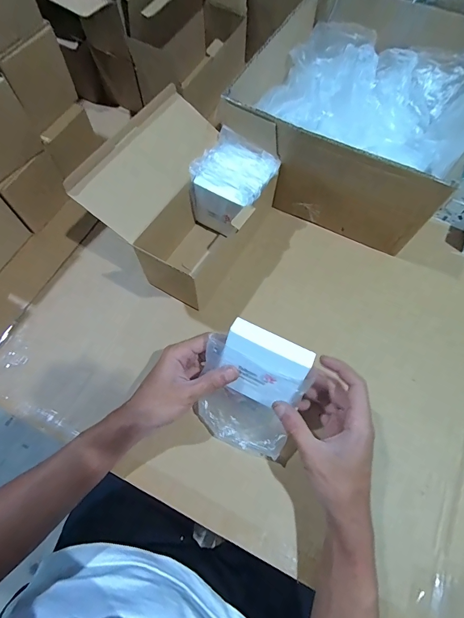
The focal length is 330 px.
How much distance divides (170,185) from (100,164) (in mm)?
101

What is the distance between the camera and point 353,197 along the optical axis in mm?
446

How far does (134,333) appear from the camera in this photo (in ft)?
1.499

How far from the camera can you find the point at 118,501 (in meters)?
0.483

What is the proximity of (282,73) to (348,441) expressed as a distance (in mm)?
586

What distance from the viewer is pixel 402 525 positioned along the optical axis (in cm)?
37.0

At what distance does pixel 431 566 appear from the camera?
1.157ft

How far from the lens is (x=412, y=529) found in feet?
1.207

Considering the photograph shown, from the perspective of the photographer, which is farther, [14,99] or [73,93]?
[73,93]

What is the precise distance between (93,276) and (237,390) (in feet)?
0.903

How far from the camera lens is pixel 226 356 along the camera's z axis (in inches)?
13.62

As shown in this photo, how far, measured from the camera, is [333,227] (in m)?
0.511

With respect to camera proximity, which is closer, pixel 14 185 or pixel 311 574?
pixel 311 574

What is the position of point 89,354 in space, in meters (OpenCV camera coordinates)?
(-0.193, 0.062, 0.444)

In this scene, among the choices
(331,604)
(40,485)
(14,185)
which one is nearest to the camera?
(331,604)

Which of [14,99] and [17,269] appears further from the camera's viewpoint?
[17,269]

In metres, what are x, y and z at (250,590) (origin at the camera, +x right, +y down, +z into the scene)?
(0.024, 0.377, 0.439)

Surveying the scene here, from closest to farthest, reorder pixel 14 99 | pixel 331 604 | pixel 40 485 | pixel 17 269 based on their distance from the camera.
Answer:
pixel 331 604
pixel 40 485
pixel 14 99
pixel 17 269

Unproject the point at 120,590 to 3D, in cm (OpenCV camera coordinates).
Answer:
(-12.2, 30.9, 36.0)

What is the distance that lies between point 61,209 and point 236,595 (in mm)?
608

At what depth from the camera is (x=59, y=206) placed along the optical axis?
526mm

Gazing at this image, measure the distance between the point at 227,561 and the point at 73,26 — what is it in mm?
832

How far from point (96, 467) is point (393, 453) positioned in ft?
1.135
